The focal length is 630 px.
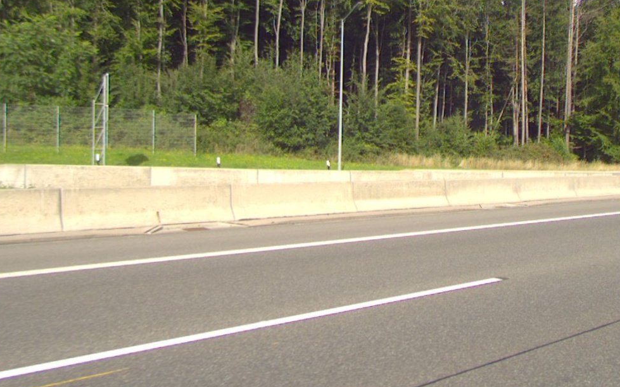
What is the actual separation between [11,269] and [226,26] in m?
67.7

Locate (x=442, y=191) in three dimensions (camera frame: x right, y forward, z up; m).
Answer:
(3.84, 17.97, 0.05)

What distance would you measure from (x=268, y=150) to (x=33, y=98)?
52.4 ft

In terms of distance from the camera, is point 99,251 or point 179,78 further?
point 179,78

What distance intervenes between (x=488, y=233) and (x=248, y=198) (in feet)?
17.7

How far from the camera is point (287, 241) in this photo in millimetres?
10945

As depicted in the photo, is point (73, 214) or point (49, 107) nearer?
point (73, 214)

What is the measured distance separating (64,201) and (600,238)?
9.81m

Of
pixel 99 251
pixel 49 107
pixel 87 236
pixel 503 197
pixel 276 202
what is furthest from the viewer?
pixel 49 107

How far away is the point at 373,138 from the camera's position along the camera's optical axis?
4613 centimetres

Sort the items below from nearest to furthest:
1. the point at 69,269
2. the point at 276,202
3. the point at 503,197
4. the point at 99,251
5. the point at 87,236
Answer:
the point at 69,269
the point at 99,251
the point at 87,236
the point at 276,202
the point at 503,197

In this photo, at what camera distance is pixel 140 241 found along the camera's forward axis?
10959 millimetres

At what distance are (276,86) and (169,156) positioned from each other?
11.1 m

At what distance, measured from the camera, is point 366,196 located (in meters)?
16.2

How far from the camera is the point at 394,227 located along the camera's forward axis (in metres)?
12.9

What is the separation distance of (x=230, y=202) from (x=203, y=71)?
36.4 m

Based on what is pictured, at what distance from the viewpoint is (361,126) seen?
1849 inches

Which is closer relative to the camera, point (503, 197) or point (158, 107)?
point (503, 197)

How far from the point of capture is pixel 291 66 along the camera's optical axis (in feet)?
155

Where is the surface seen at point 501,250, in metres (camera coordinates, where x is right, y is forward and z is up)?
(3.03, 9.77, -0.87)

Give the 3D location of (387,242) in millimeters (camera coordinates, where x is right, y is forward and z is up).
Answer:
(1342, 10723, -799)

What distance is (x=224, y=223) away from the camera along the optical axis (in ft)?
44.3

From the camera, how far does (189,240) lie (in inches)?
434
